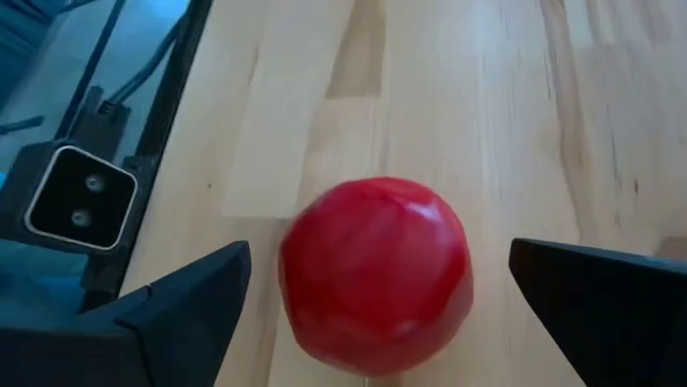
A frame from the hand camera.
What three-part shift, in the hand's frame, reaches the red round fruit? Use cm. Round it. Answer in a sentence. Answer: Along the gripper's own axes, the red round fruit is offset from the fingertips by 0cm to the left, 0cm down and 1cm back.
